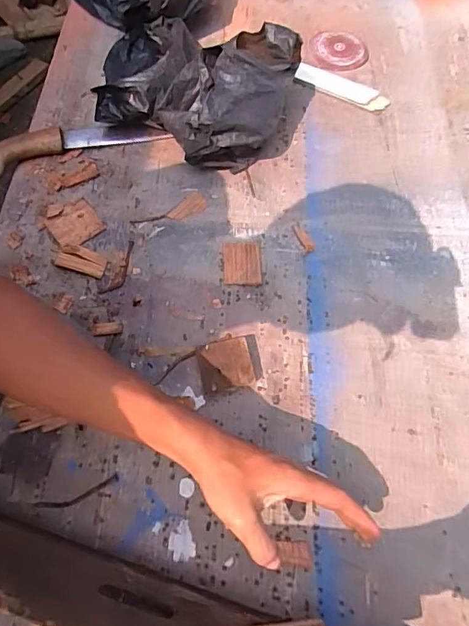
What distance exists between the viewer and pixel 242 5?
75.4cm

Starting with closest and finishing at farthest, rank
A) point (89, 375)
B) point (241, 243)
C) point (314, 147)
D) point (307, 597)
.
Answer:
point (89, 375), point (307, 597), point (241, 243), point (314, 147)

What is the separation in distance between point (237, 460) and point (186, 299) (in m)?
0.22

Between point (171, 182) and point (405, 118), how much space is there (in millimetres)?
367

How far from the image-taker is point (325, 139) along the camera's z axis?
677 mm

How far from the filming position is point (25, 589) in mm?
424

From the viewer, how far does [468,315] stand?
0.59m

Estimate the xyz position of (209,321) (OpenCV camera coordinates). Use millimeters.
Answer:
(-32, 6, 566)

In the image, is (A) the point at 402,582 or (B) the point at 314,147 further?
(B) the point at 314,147

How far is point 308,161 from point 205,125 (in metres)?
0.18

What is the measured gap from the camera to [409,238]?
2.053 feet

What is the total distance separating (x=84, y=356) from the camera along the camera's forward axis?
371mm

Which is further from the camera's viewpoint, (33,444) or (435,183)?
(435,183)

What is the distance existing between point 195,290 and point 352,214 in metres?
0.24

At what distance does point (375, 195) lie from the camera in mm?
644

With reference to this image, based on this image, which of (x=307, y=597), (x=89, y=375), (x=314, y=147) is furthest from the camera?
(x=314, y=147)

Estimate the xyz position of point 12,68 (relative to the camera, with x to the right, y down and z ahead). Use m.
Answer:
(-0.815, -0.897, 1.527)

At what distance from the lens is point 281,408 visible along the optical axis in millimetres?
542

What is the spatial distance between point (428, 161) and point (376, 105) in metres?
0.12

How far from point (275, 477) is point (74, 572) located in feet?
0.63

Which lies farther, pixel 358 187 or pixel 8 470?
pixel 358 187

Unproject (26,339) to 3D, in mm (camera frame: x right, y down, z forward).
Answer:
(-159, 19, 349)

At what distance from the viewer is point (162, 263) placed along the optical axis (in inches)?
23.06
